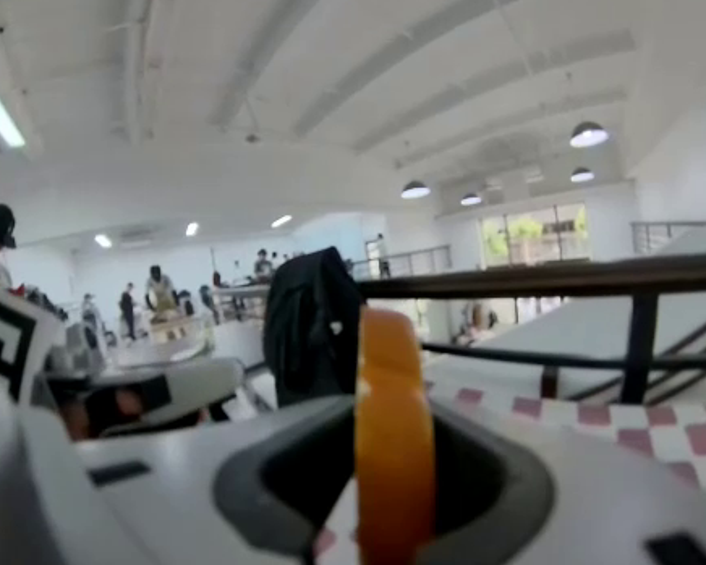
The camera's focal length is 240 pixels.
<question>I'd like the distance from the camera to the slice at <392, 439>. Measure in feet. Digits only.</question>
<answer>0.2</answer>
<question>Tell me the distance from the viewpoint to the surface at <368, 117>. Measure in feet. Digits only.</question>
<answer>11.8</answer>
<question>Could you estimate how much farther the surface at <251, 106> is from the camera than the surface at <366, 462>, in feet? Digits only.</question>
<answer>9.2</answer>
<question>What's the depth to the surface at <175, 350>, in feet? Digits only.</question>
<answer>4.3</answer>
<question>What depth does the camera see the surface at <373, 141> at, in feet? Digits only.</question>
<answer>13.8</answer>
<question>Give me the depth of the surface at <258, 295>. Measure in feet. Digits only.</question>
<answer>5.4</answer>
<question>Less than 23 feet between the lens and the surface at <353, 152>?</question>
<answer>yes</answer>
